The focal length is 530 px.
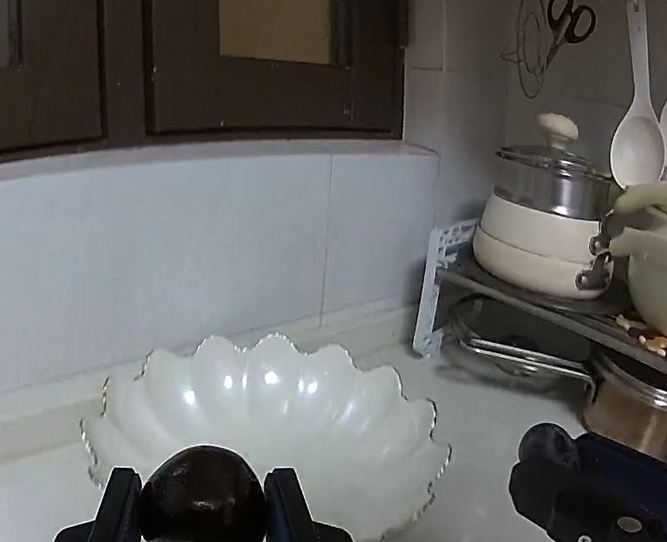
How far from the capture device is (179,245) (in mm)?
459

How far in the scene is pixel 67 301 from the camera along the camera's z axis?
401 millimetres

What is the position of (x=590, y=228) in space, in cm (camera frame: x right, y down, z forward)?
(27.8, -5.3, 51.6)

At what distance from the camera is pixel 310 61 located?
0.585 metres

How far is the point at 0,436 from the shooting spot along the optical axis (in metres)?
0.371

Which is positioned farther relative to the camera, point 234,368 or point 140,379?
point 234,368

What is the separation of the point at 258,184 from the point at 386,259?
21.3 cm

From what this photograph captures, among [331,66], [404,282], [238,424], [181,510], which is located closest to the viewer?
[181,510]

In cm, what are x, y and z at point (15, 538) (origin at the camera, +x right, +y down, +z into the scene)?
(-22.9, 19.7, 29.9)

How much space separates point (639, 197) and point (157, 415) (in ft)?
1.706

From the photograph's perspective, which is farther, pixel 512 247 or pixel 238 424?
pixel 512 247

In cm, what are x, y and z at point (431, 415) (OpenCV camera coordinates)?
(8.3, 11.5, 41.6)

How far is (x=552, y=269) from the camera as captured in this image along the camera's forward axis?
51.9 centimetres

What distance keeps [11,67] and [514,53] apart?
0.609m

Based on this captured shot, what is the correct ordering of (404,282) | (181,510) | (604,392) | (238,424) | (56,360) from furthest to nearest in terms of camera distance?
(404,282) → (604,392) → (238,424) → (56,360) → (181,510)

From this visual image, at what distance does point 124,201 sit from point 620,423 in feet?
1.749

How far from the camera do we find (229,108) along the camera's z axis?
0.525 metres

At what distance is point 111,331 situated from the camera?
436mm

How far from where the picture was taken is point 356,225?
0.598 metres

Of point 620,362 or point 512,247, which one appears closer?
point 620,362

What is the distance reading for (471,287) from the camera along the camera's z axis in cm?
57.0

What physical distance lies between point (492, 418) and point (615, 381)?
0.472ft

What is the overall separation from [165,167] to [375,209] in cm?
26.4
